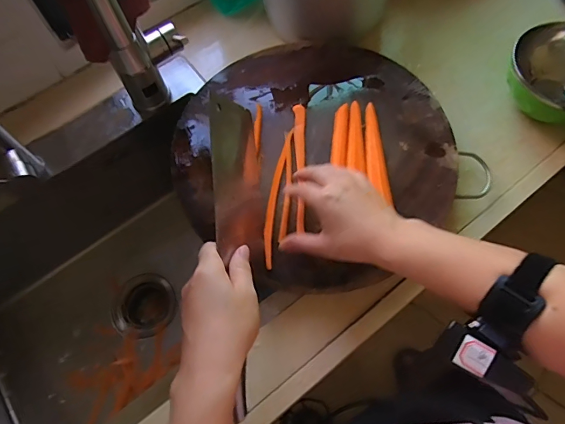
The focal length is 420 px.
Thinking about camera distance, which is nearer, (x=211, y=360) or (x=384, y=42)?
(x=211, y=360)

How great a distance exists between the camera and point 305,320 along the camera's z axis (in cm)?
51.1

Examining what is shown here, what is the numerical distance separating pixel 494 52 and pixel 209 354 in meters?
0.599

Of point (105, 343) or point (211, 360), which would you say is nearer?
point (211, 360)

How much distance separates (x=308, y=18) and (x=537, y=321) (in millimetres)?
497

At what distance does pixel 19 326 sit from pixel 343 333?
0.690m

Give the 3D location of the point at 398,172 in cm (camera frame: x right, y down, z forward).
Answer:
(14.6, -4.9, 53.2)

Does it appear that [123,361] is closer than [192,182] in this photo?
No

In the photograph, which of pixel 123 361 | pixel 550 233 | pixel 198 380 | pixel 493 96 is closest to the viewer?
pixel 198 380

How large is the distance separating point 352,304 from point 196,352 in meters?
0.237

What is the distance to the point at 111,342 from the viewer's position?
0.708 metres

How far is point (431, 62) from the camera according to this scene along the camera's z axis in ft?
2.169

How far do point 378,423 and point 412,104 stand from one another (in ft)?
1.321

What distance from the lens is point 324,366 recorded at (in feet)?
1.583

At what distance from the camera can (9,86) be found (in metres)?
0.627

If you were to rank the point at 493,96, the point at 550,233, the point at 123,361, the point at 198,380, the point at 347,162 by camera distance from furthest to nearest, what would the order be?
the point at 550,233 > the point at 123,361 > the point at 493,96 > the point at 347,162 > the point at 198,380

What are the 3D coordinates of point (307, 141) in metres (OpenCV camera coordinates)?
(0.033, -0.093, 0.556)

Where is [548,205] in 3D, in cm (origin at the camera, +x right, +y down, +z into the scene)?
(88.2, -2.1, 141.2)

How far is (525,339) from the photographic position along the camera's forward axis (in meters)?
0.326

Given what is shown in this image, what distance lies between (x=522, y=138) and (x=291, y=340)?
1.394ft

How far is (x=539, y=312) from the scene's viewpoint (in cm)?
31.5

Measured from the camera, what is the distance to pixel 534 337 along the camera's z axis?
1.051 ft

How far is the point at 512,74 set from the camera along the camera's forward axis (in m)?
0.558
